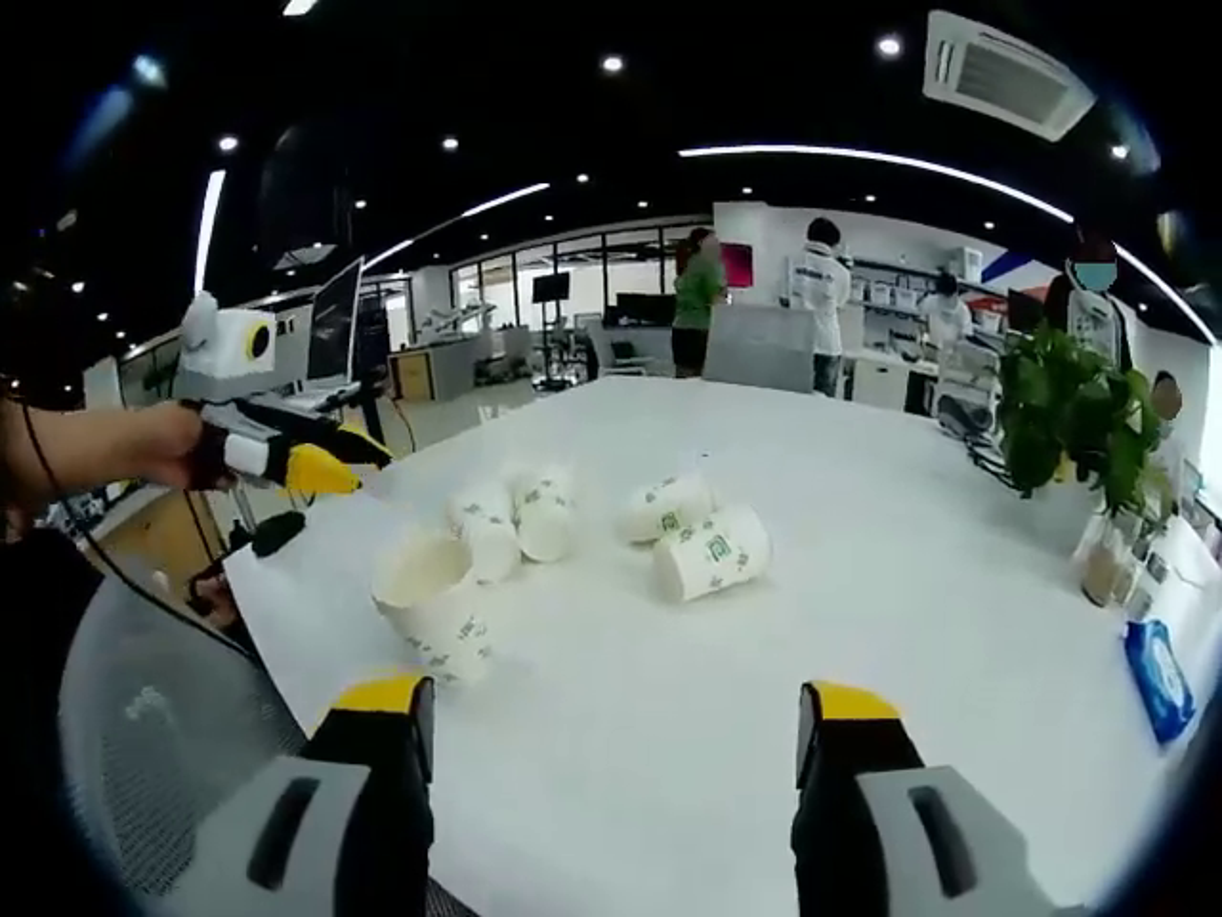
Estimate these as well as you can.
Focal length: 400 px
| approx. length of the white paper cup at (545, 511) (cm) | 9 |
| the white paper cup at (545, 511)_width (cm) | 5 |
